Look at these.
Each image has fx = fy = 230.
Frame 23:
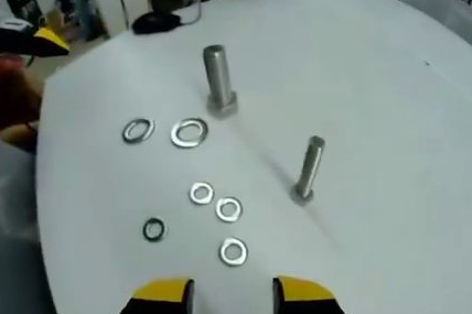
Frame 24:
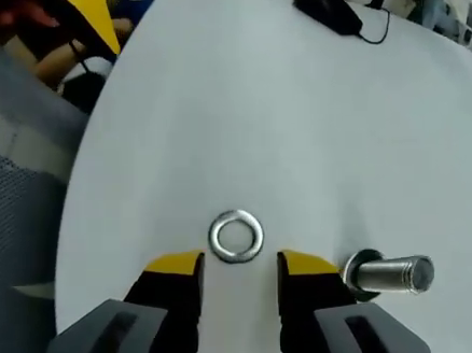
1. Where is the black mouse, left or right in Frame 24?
Right
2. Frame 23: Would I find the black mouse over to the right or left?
Left
